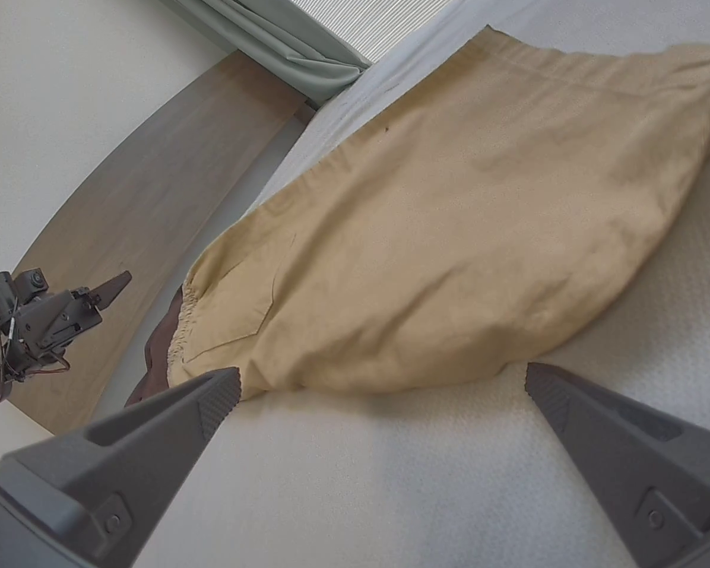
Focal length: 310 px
Straight-line distance, the surface at 330,45 to the surface at 460,100: 1061 millimeters.
The surface at 397,65 has a depth from the camera of 555 millimeters.
From where the picture was taken, the surface at 209,21 is about 868 millimeters away.
